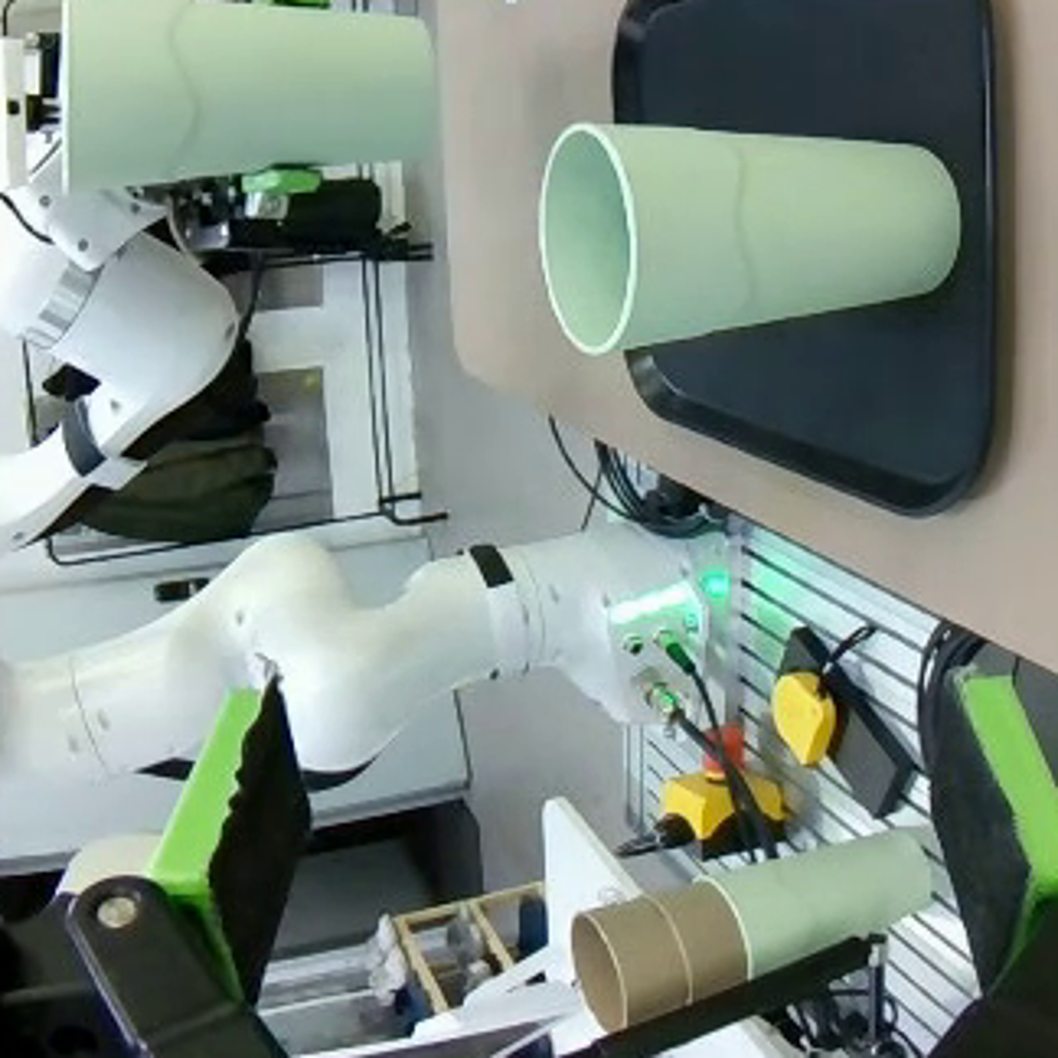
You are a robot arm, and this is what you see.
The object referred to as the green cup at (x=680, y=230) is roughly 7 in long.
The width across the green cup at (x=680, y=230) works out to 3 in.
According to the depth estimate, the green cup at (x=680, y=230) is 16 in from the camera.
